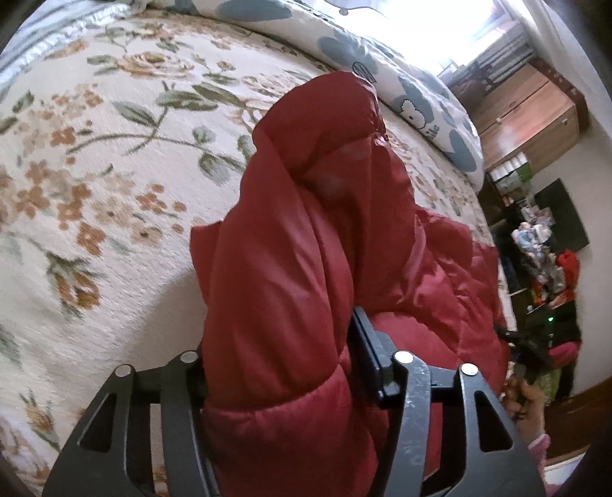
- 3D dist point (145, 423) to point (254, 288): 0.067 metres
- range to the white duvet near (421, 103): 0.691 metres
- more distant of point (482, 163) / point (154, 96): point (482, 163)
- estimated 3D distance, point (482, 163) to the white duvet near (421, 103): 0.592 metres
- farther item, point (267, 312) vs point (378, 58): point (378, 58)
